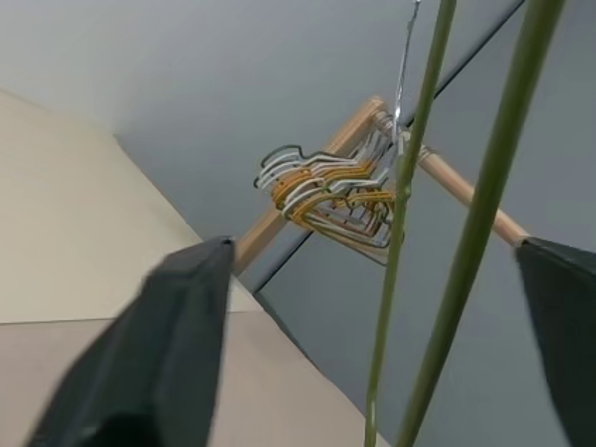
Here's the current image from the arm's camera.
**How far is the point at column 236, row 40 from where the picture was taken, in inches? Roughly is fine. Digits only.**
34

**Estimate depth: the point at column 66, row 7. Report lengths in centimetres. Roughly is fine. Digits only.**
65

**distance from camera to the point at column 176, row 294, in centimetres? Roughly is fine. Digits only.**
8

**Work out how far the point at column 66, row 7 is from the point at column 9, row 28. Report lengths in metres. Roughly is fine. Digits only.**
0.07

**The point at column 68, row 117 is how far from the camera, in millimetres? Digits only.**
768

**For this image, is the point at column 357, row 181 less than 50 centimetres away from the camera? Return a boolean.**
false

